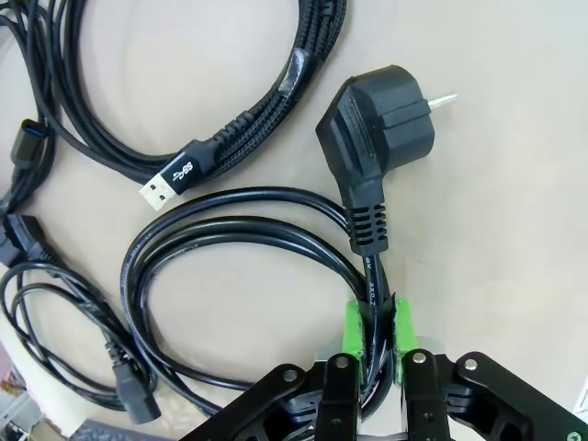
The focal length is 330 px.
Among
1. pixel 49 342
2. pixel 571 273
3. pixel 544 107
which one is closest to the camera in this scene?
pixel 544 107

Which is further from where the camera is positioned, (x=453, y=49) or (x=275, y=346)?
(x=275, y=346)

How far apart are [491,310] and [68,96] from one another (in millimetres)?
262

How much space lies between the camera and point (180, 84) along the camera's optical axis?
0.475 ft

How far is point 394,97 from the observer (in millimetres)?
104

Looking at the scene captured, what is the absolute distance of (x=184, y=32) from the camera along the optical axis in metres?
0.136

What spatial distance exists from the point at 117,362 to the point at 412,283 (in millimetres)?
189

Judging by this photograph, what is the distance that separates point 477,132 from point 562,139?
1.96 inches

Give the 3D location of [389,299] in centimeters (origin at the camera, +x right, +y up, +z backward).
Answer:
(3.9, -3.1, -13.4)

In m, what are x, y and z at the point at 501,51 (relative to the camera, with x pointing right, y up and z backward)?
(0.093, 0.078, -0.115)

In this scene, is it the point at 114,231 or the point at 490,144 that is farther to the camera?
the point at 114,231

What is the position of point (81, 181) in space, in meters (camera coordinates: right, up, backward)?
(-0.131, 0.027, -0.174)

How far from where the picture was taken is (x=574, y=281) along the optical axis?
0.142 meters

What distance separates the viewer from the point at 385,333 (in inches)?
5.34

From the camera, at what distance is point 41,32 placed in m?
0.141

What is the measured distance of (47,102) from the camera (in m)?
0.149

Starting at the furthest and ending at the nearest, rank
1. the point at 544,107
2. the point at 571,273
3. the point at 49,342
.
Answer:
the point at 49,342, the point at 571,273, the point at 544,107

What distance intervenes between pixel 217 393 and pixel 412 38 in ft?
0.797

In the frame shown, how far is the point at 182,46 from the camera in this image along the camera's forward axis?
0.138 m

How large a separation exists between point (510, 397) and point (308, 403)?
60 millimetres

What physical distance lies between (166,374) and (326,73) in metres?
0.204

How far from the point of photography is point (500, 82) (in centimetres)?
12.0
